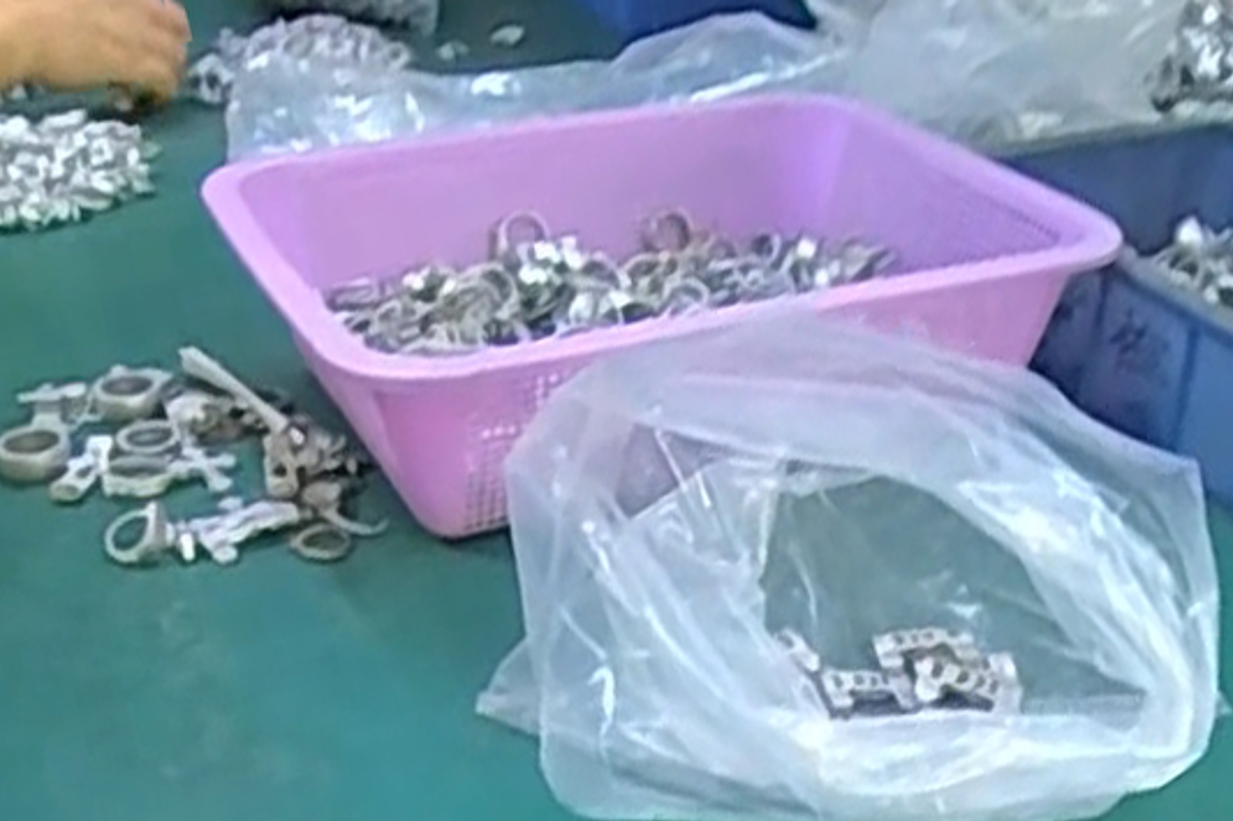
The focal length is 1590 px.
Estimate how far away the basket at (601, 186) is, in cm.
63.2
